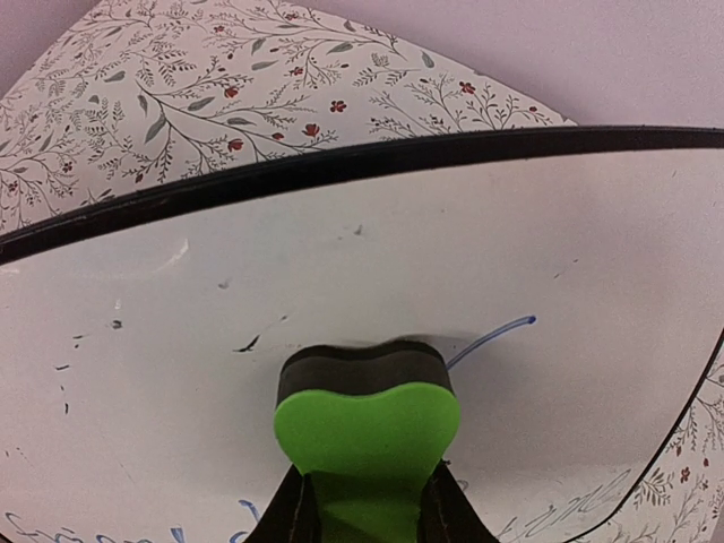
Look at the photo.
The green eraser @ (364, 425) sits 7 centimetres from the camera.
Taking depth into account, the spot at (232, 458) and the green eraser @ (364, 425) are 5 centimetres apart.
From the lens, the spot at (87, 27) is about 40 centimetres away.
Seen from the camera, the spot at (333, 396) lies at a depth of 7 centimetres.
Between the spot at (240, 20) and the spot at (232, 458), the one more in the foreground is the spot at (232, 458).
In camera coordinates, the spot at (89, 515) has a depth of 11 centimetres.
The spot at (152, 492) sits 10 centimetres from the camera.
The estimated depth of the spot at (652, 473) from the camera is 26 centimetres.
